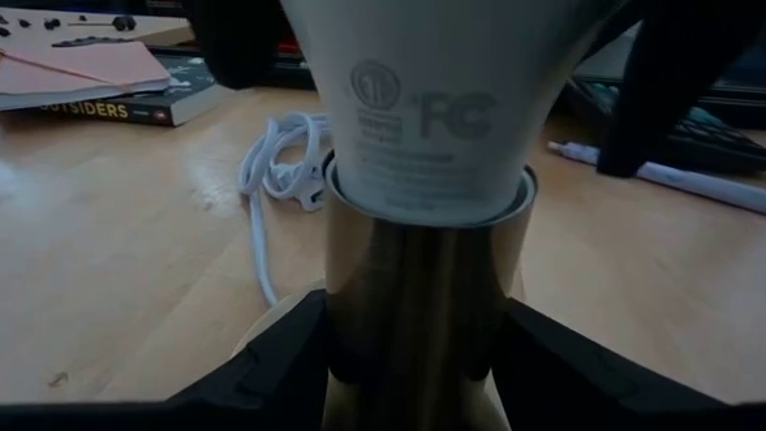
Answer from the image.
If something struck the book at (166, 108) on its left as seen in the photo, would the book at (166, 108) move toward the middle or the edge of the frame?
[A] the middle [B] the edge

A

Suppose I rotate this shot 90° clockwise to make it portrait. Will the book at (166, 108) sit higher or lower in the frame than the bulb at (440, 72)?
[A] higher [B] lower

A

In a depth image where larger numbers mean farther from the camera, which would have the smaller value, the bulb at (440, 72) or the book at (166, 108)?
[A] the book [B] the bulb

B

